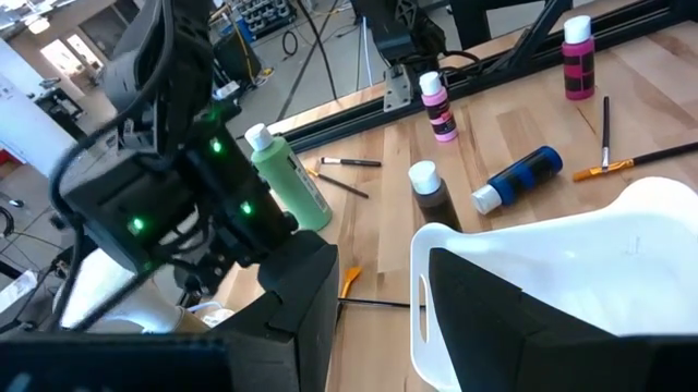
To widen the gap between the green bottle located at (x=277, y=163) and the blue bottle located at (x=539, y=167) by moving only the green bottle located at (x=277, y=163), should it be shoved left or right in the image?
Left

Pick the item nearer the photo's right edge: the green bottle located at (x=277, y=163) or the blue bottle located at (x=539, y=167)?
The blue bottle

